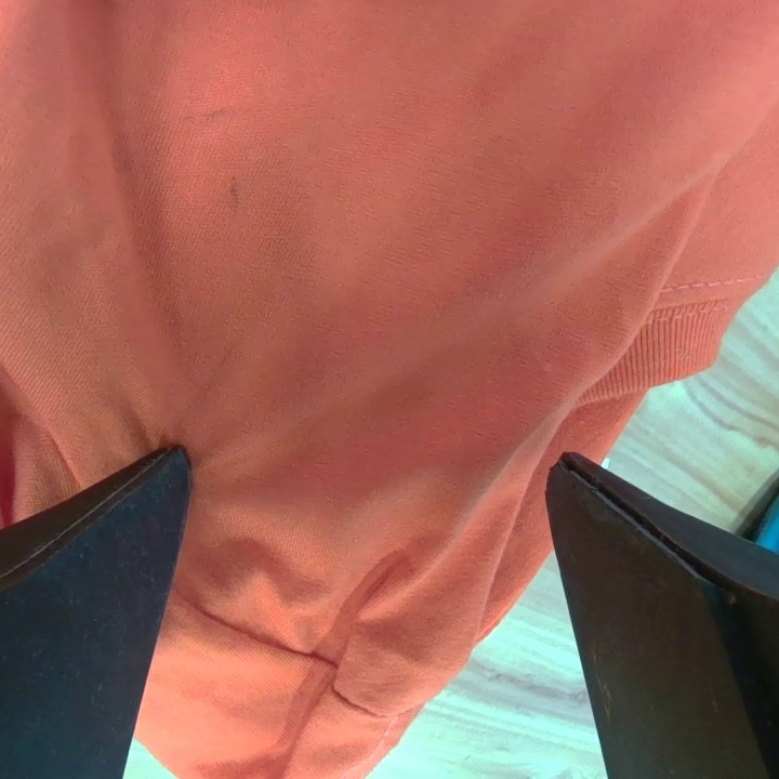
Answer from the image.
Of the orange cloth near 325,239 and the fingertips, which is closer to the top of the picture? The orange cloth near 325,239.
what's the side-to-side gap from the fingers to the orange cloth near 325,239 Left by 7 millimetres.
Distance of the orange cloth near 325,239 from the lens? About 133 millimetres.
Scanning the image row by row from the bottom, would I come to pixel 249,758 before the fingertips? Yes.
